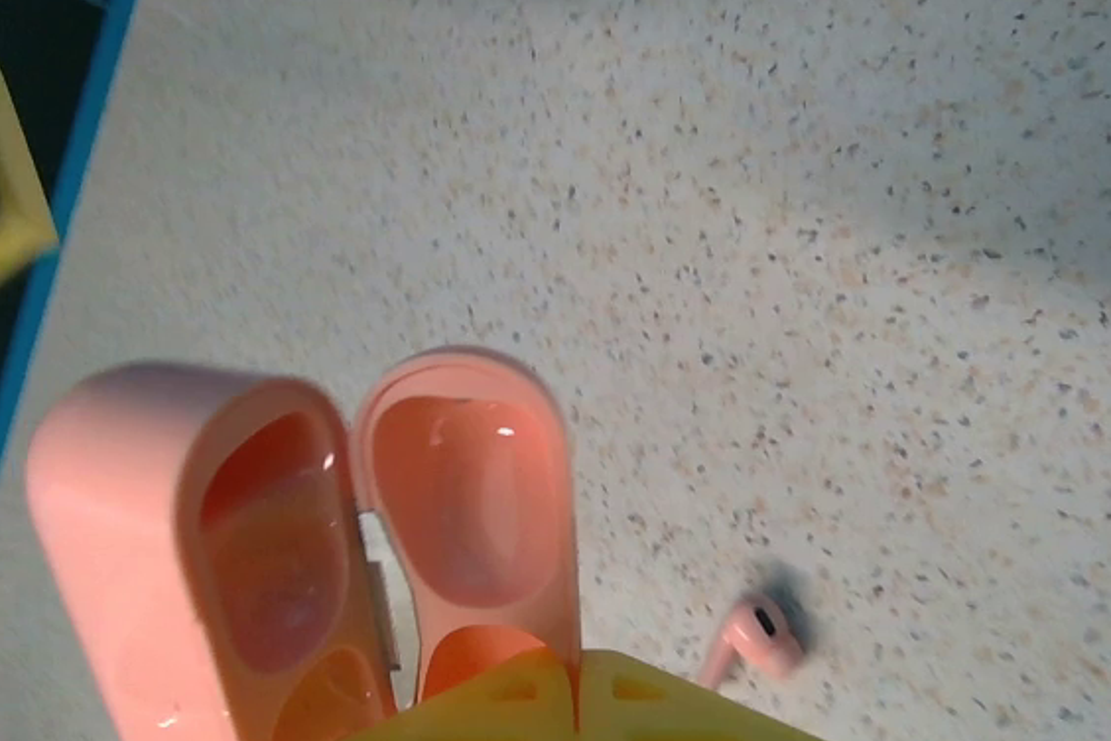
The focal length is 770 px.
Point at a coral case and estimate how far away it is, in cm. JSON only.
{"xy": [152, 576], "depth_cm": 6.8}
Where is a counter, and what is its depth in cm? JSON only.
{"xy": [879, 219], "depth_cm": 19.9}
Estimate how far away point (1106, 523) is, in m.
0.162
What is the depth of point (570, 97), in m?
0.268
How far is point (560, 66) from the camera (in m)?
0.273
